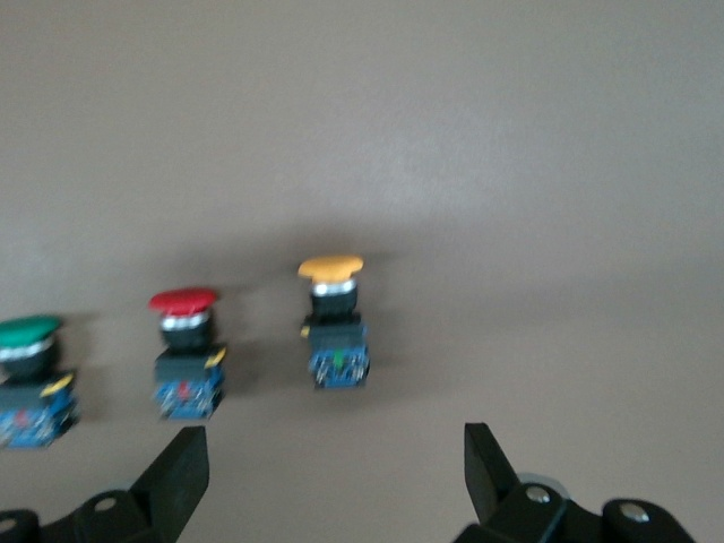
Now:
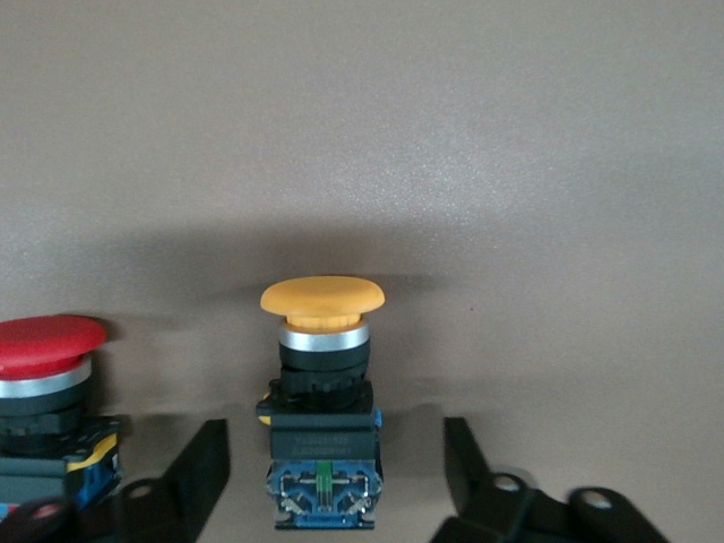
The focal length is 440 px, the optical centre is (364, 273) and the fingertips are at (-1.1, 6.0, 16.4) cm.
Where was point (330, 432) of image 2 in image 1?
[339, 335]
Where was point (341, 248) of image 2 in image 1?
[339, 239]
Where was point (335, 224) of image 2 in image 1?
[336, 226]
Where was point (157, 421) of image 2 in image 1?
[244, 345]
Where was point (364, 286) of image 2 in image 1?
[352, 259]
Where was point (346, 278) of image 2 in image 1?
[342, 256]
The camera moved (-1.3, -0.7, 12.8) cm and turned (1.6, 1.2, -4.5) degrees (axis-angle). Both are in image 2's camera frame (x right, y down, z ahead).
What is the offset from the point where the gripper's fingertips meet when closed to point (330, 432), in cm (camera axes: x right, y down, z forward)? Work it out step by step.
Match in image 1: (339, 335)
Lens distortion: small
Without the rotation = (339, 335) rotated by (-1.6, -1.2, 4.5) degrees = (324, 345)
Parallax in y = 345 - 432 = -87 px
Pixels from centre = 345 - 273 = 72 px
Depth = (focal length · move down - pixels from centre · move ahead) / parallax = (440 · (-0.7) - 72 · 12.8) / (-87) = (-308 - 921.6) / (-87) = -1229.6 / (-87) = 14.1 cm
Right of the camera = (x - centre x) · depth / focal length = (330 - 364) · 14.1 / 440 = -1.1 cm
Down from the camera = (y - centre y) · depth / focal length = (432 - 273) · 14.1 / 440 = 5.1 cm
From the fingertips = (right, down, depth) - fingertips = (-1.1, 5.1, 14.1) - (-1.1, 6.0, 16.4) = (0.0, -0.9, -2.3) cm
Between the fingers? maybe
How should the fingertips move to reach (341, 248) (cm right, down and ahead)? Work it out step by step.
Match in image 1: (339, 239)
Lens distortion: small
Without the rotation = (339, 239) rotated by (-1.6, -1.2, 4.5) degrees = (332, 249)
Parallax in x = 332 - 341 = -9 px, too small to triangulate
Estimated depth ≈ 15.8 cm
Right of the camera = (x - centre x) · depth / focal length = (341 - 364) · 15.8 / 440 = -0.8 cm
Down from the camera = (y - centre y) · depth / focal length = (248 - 273) · 15.8 / 440 = -0.9 cm
From the fingertips = (right, down, depth) - fingertips = (-0.8, -0.9, 15.8) - (-1.1, 6.0, 16.4) = (0.3, -6.9, -0.6) cm
Between the fingers? no
